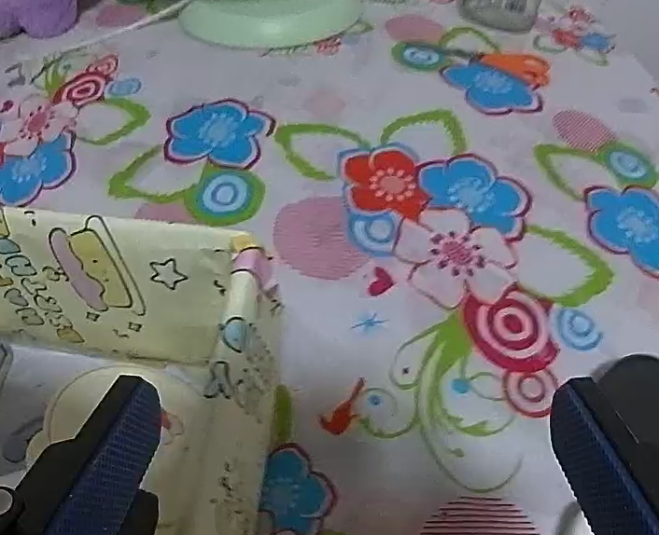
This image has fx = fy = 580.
Which is at less depth: the table at (322, 97) or the point at (300, 227)?

the point at (300, 227)

Give me the range from the camera to the point at (278, 45). Measure in centimeters. Round it. Don't use digits.

forty-six centimetres

What is the distance between the camera and the point at (338, 126)? Measure in centimeters. Round it. Don't use digits.

thirty-nine centimetres

Could you estimate how much farther the point at (221, 361) is from the camera than the point at (597, 430)? Measure in centimeters. Round it. Don't use digits.

seven centimetres

What distance separates the point at (384, 33) from the camera? Measure in centimeters. Round it. Don't use digits.

forty-eight centimetres

How far away from the viewer does the point at (287, 329) sit? Measure in centimeters. Round it. Don't use digits.

twenty-eight centimetres

Work out how far the table at (322, 97) is from the point at (300, 227). Measure in centimeters. Round it. Don't use digits.

thirteen centimetres

